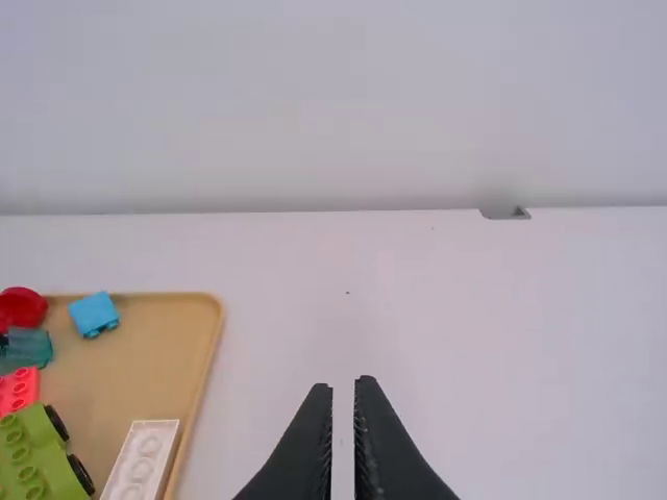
The forward distance from the fingertips along the gripper's pointing direction to the studded white brick is 4.0 in.
The side of the gripper that the studded white brick is on is the left.
From the wrist cam's viewpoint, getting the tool on the studded white brick means going down.
